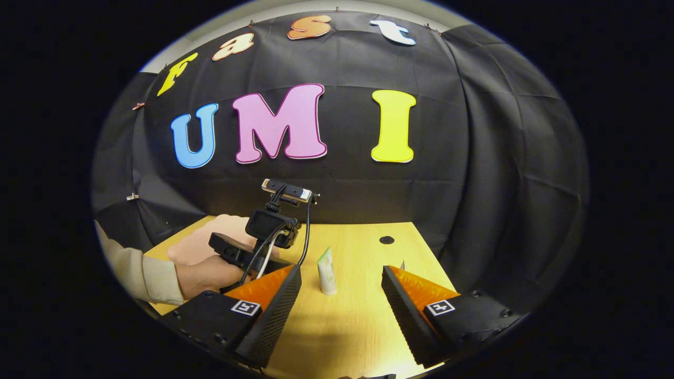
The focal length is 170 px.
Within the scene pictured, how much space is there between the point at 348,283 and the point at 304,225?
0.414 metres

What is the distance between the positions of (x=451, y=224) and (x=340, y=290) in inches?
26.16

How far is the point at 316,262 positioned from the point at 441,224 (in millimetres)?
617

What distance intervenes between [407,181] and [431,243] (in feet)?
1.389

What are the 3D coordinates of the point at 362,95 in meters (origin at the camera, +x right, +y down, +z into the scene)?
(0.087, -0.398, 0.500)

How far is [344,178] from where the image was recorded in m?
0.626

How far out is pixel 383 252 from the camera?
1.672 ft

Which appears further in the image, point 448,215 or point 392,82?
point 448,215

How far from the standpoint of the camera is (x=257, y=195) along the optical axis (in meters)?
0.665

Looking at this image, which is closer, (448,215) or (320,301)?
(320,301)

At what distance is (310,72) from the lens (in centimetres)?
46.4

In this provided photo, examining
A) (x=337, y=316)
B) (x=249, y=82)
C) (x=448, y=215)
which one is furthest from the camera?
(x=448, y=215)

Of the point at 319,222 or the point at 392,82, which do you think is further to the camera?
the point at 319,222

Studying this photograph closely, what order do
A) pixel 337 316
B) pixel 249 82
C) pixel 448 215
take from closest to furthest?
pixel 337 316 < pixel 249 82 < pixel 448 215

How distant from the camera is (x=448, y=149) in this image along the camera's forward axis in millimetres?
571

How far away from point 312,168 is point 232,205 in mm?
450

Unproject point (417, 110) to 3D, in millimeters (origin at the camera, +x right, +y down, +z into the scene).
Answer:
(307, -365, 518)

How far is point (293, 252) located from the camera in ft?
1.764

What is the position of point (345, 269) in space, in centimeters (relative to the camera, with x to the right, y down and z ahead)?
(2.2, 24.5, 44.5)

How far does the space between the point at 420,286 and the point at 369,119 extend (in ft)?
1.908

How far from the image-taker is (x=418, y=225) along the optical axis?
28.02 inches

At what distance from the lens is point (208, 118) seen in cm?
49.2

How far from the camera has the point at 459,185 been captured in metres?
0.625
